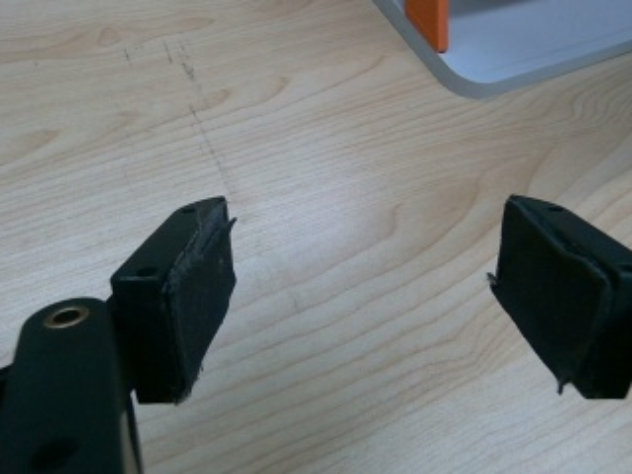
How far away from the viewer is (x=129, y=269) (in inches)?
2.97

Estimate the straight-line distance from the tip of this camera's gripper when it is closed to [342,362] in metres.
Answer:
0.081

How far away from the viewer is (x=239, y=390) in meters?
0.159

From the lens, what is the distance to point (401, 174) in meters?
0.217

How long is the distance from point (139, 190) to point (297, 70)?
11.2cm

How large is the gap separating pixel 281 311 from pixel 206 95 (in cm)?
12.3

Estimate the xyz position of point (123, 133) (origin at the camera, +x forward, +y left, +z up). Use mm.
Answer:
(209, 91, 49)

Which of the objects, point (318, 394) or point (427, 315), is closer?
point (318, 394)

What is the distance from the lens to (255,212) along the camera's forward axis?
0.644 ft

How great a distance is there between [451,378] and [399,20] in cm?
21.8

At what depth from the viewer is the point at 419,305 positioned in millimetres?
183

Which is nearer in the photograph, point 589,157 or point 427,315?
point 427,315

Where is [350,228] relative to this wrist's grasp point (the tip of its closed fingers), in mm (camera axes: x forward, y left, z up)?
(91, -6, 0)

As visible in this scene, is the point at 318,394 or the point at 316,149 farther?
the point at 316,149

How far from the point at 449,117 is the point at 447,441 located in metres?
0.169

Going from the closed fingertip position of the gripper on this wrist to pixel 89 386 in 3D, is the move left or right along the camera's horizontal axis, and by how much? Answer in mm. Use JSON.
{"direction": "left", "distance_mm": 40}

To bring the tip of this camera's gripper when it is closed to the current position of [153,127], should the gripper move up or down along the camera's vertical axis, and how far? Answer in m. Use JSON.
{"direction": "up", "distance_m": 0.049}

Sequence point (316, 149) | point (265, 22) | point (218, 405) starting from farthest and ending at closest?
point (265, 22) > point (316, 149) > point (218, 405)

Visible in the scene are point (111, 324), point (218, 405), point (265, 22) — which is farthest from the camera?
point (265, 22)

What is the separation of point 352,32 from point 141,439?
0.799 ft

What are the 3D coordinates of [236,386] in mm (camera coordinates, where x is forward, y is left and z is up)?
(160, 29, -55)

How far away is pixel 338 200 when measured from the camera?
0.205 m

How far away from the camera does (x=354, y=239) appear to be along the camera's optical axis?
19.5 centimetres

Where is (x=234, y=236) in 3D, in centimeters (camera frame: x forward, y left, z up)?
(18.9, 3.5, 0.0)

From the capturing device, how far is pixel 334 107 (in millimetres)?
234

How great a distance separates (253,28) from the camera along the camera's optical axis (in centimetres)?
25.6

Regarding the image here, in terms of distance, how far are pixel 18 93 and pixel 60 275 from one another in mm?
103
